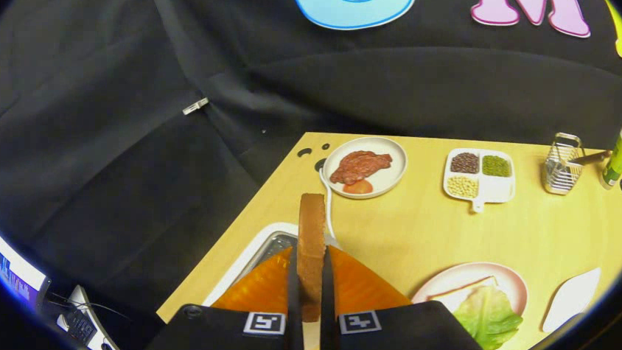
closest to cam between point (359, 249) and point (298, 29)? point (359, 249)
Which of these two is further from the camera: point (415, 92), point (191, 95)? point (191, 95)
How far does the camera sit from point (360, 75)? 594 mm
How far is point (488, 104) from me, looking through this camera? 478 mm
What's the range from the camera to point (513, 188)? 374 mm
